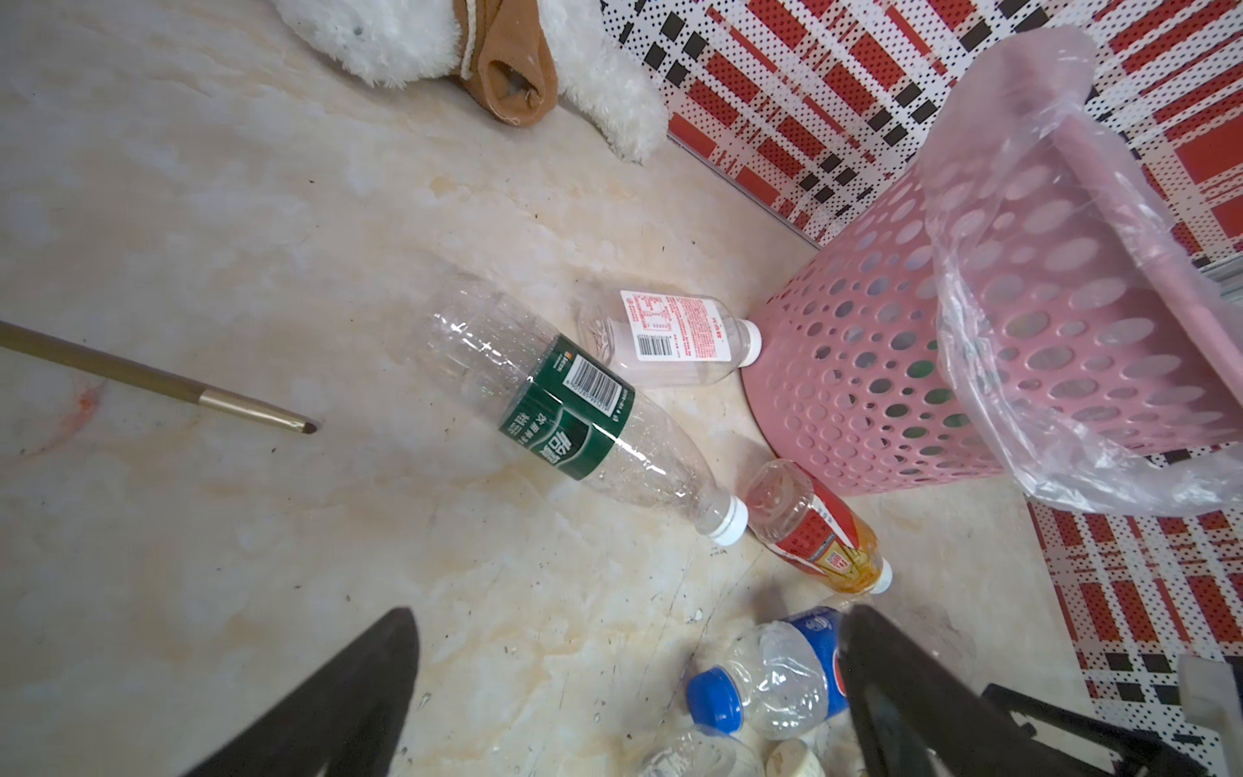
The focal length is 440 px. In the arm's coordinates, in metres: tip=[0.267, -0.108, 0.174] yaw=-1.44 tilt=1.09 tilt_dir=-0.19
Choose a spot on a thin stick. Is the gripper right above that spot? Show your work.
Thin stick: pixel (183, 386)
Where the gripper would land: (455, 647)
Offset right in the image ≈ -0.136 m
Offset up in the image ≈ 0.093 m
Image right, in the arm's axes = (cos(yaw), sin(yaw)) = (cos(-1.44), sin(-1.44)) = (0.130, -0.991)
Image up, in the arm's axes = (-sin(yaw), cos(yaw)) = (0.991, 0.130)
Move = offset right · image right + offset up · image up = -0.136 · (0.130, -0.991) + 0.093 · (0.991, 0.130) = (0.074, 0.147) m
Target = tip + move = (0.267, -0.108) + (0.074, 0.147) = (0.341, 0.039) m
Length of the move = √(0.074² + 0.147²) = 0.165 m
Lined up (within 0.02 m)? 0.165 ≥ 0.02, so no
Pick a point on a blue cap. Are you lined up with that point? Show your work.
Blue cap: pixel (714, 702)
Where the gripper would land: (455, 647)
Offset right in the image ≈ 0.139 m
Offset up in the image ≈ -0.025 m
Image right, in the arm's axes = (cos(yaw), sin(yaw)) = (cos(-1.44), sin(-1.44)) = (0.130, -0.991)
Image up, in the arm's axes = (-sin(yaw), cos(yaw)) = (0.991, 0.130)
Move = offset right · image right + offset up · image up = 0.139 · (0.130, -0.991) + (-0.025) · (0.991, 0.130) = (-0.007, -0.141) m
Target = tip + move = (0.267, -0.108) + (-0.007, -0.141) = (0.260, -0.249) m
Length of the move = √((-0.007)² + (-0.141)²) = 0.141 m
Lined up (within 0.02 m)? 0.141 ≥ 0.02, so no
